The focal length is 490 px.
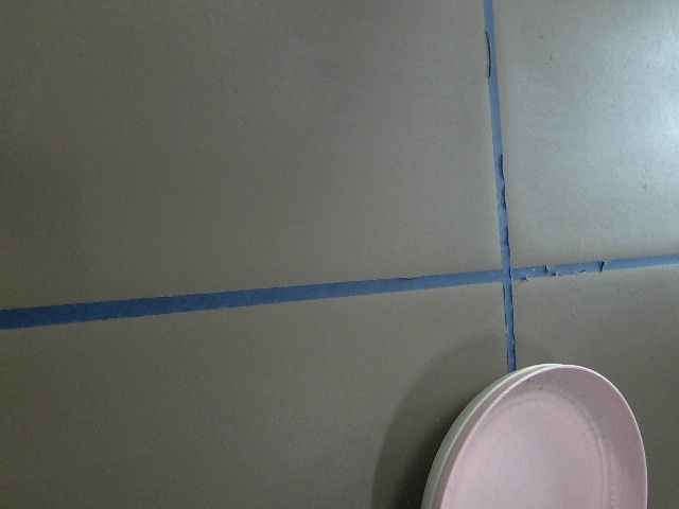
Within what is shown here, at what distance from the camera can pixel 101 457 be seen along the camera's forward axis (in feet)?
0.843

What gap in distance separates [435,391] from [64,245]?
25.9 cm

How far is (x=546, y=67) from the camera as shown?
43.0 centimetres

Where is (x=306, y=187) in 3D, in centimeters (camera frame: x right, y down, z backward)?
(-2.2, -4.5, -31.8)

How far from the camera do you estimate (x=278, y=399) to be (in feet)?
0.996

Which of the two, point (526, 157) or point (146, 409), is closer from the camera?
point (146, 409)

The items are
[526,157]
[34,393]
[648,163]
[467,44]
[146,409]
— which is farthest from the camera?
[648,163]

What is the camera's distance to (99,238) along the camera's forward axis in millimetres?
261

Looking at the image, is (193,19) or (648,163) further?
(648,163)

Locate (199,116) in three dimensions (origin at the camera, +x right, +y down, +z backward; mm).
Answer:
(-82, -82, -288)

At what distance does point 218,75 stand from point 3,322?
17.6 cm

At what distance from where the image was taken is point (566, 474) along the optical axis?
40.4 centimetres

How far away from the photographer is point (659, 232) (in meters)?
0.502

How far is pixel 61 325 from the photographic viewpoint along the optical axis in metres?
0.251

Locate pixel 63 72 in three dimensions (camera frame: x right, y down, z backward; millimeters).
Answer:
(-144, -96, -255)

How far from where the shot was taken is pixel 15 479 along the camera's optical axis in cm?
23.9

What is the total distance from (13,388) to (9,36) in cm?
17.5

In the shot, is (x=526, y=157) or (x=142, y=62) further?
(x=526, y=157)

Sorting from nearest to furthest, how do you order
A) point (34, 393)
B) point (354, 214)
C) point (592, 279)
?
point (34, 393) → point (354, 214) → point (592, 279)

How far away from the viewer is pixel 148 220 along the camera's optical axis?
27.2 centimetres

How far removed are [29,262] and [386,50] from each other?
0.263 m

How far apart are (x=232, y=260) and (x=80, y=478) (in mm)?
138

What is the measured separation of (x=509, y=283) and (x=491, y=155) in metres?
0.104
